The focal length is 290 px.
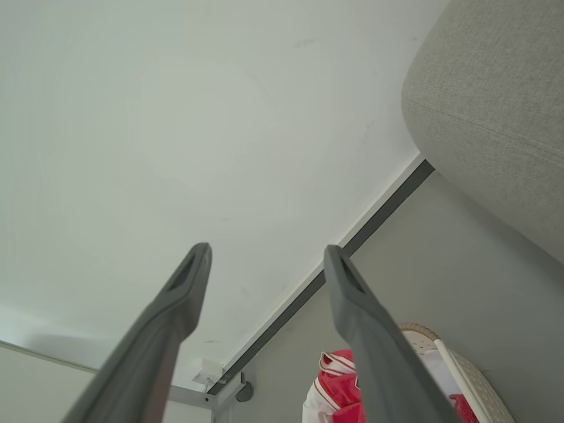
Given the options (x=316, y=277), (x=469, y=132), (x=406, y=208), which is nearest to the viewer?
(x=469, y=132)

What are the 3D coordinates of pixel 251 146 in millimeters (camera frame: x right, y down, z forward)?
(-71, -145, 655)

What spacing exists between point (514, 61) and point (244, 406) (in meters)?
1.100

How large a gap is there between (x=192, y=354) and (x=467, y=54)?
3.643ft

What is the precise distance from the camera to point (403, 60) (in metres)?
0.600

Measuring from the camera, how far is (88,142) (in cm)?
61.2

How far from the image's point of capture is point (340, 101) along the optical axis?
0.628m

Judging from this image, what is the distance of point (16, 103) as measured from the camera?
55.8 cm

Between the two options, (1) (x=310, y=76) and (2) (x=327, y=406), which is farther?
(1) (x=310, y=76)

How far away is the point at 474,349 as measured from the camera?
46.1 centimetres

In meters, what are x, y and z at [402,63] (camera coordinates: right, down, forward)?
(0.242, -0.299, 0.602)

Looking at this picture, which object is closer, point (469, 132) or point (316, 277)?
point (469, 132)

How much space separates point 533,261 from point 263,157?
538 mm

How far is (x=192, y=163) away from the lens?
659 millimetres

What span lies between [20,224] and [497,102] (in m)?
0.962

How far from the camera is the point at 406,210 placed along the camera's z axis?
0.747m

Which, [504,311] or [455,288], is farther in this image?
[455,288]

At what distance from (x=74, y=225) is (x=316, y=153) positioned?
0.632m

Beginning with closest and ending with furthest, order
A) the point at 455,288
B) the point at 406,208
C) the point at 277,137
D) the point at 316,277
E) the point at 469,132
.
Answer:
1. the point at 469,132
2. the point at 455,288
3. the point at 277,137
4. the point at 406,208
5. the point at 316,277

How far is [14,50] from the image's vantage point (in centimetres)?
51.6

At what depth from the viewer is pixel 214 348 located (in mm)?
996

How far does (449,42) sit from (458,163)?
127mm

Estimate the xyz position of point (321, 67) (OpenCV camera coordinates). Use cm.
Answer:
(7.6, -28.6, 59.2)
